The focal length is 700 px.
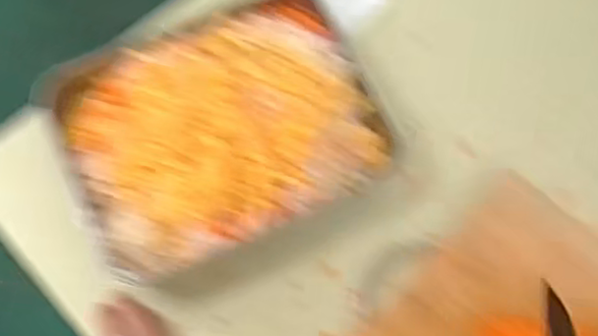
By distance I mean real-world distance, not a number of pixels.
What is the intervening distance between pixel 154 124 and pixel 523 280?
1.038 feet

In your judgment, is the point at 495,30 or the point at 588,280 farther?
the point at 495,30

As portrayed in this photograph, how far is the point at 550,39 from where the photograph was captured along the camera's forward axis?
68.5 centimetres

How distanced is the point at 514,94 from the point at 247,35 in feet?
0.905

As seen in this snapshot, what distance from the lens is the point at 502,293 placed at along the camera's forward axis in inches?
21.82

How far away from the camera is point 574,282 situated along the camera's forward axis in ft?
1.812

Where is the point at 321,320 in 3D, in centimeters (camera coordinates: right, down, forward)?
(1.7, 11.9, 54.5)

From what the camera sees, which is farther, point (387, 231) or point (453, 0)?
point (453, 0)

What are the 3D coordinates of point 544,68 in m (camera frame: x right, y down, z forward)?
(0.239, -0.097, 0.690)

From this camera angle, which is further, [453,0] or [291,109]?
[453,0]

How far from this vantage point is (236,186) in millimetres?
554

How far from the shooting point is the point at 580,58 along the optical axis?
0.680 meters

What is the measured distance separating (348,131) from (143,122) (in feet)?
0.550

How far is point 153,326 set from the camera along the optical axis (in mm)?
513

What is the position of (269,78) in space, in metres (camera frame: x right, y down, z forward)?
(-0.025, -0.076, 0.589)

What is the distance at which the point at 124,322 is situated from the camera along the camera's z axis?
1.714 feet

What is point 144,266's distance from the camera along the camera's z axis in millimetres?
530

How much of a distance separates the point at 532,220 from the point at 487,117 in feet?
0.512

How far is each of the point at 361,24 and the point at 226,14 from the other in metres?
0.141

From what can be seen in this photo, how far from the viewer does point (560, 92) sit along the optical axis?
2.247 ft

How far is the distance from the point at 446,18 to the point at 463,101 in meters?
0.084
